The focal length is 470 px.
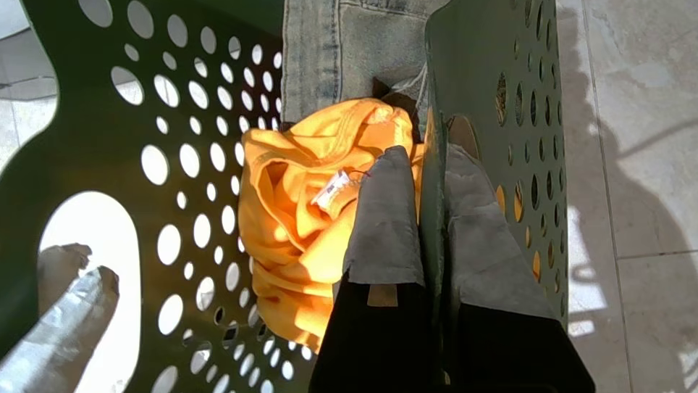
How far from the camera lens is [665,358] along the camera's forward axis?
0.666 m

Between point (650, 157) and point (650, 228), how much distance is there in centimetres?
10.4

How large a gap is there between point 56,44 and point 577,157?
2.199 feet

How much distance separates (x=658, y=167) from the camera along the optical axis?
0.645m

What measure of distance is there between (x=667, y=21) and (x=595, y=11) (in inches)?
3.93

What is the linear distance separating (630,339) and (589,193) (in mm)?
229

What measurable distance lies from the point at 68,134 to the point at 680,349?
0.800 metres

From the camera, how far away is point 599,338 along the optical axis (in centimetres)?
69.4

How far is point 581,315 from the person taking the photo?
699 millimetres

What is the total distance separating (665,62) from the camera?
631 millimetres

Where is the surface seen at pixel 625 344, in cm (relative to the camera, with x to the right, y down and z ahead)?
(41.7, 22.3, 68.3)

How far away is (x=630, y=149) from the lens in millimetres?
656

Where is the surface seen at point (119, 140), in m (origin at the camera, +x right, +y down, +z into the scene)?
(-0.097, -0.024, 0.203)

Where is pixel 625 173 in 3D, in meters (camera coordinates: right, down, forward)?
(0.409, -0.034, 0.661)

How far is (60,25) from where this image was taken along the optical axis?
0.195 meters

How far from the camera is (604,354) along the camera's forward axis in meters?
0.694

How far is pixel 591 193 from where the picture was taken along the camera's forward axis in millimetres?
679

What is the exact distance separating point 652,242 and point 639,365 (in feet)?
0.614
